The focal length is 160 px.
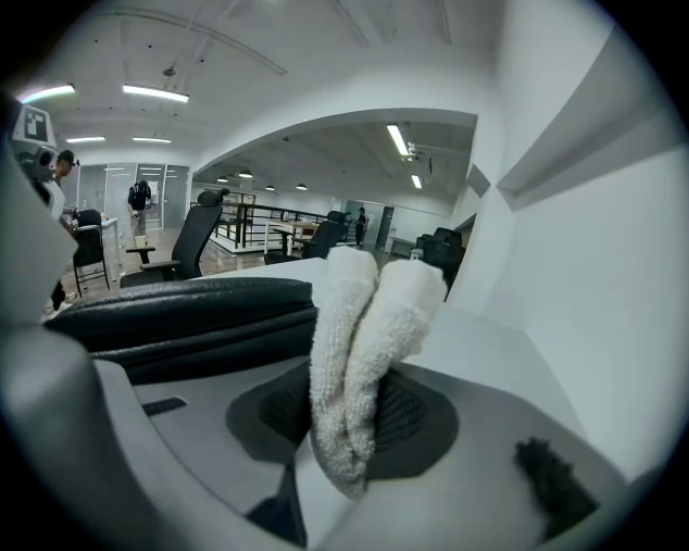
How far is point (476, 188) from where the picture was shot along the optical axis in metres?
1.087

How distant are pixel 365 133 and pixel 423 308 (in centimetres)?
481.2

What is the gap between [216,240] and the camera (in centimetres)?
351.5

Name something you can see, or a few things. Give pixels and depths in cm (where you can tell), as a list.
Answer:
- backpack [183,312]
- cloth [367,323]: 7.4 cm

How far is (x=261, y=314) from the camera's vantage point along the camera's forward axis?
114 millimetres

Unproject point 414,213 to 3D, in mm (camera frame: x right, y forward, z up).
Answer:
(2152, 4640, 1914)

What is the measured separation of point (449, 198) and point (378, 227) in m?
2.352

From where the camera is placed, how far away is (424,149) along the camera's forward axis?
2.608 metres

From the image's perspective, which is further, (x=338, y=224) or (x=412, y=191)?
(x=412, y=191)

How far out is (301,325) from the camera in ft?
0.436

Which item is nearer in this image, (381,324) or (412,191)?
(381,324)

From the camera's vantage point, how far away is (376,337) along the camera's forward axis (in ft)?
0.228

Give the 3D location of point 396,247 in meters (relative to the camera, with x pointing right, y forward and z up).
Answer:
(1.643, 5.041, 0.903)

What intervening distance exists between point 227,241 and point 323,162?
3923mm

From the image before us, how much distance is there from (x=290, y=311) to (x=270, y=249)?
4.067 m

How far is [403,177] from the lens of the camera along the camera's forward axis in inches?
174.73

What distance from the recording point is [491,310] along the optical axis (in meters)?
0.783

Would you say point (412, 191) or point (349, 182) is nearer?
point (412, 191)
